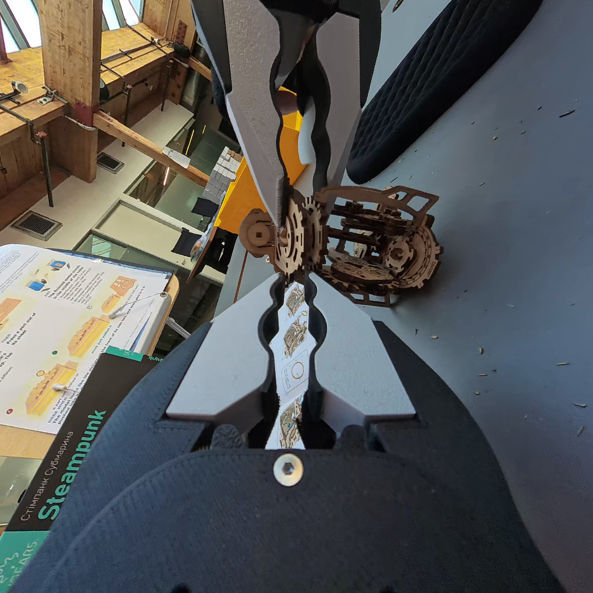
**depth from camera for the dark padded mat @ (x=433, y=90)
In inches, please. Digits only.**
8

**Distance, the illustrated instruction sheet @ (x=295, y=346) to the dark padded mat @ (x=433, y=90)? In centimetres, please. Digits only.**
25

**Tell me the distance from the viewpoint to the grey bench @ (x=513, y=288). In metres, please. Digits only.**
0.12

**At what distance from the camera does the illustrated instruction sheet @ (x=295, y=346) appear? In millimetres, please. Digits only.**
256

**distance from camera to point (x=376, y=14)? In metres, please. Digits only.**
0.13

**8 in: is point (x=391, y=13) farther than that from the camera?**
Yes.

